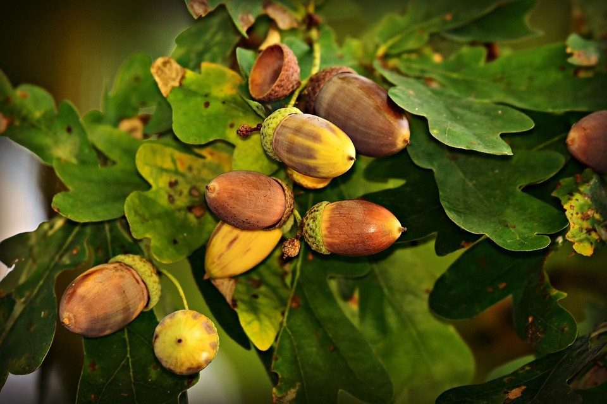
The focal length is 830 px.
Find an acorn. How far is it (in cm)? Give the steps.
Position in the image: (359, 110)
Endpoints: (312, 76), (406, 146)
Size in the image = √((406 − 312)² + (146 − 76)²) = 117 px
Real size ≈ 3.1 cm
Distance from the camera = focal length × real size ÷ size in the image = 830 × 3.1 ÷ 117 = 22.0 cm
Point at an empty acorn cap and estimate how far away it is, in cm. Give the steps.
Position in the image: (274, 74)
Endpoints: (260, 100), (288, 47)
Size in the image = √((288 − 260)² + (100 − 47)²) = 60 px
Real size ≈ 1.7 cm
Distance from the camera = focal length × real size ÷ size in the image = 830 × 1.7 ÷ 60 = 23.5 cm
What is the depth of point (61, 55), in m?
0.32
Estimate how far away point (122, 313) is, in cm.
22.3
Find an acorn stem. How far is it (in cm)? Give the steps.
Position in the image: (313, 65)
Endpoints: (292, 106), (317, 29)
Size in the image = √((317 − 292)² + (106 − 29)²) = 81 px
Real size ≈ 2.4 cm
Distance from the camera = focal length × real size ÷ size in the image = 830 × 2.4 ÷ 81 = 24.6 cm
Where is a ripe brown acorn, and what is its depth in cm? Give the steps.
Position in the image: (349, 227)
Endpoints: (301, 226), (405, 228)
Size in the image = √((405 − 301)² + (228 − 226)²) = 104 px
Real size ≈ 2.7 cm
Distance from the camera = focal length × real size ÷ size in the image = 830 × 2.7 ÷ 104 = 21.5 cm
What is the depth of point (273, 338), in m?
0.23
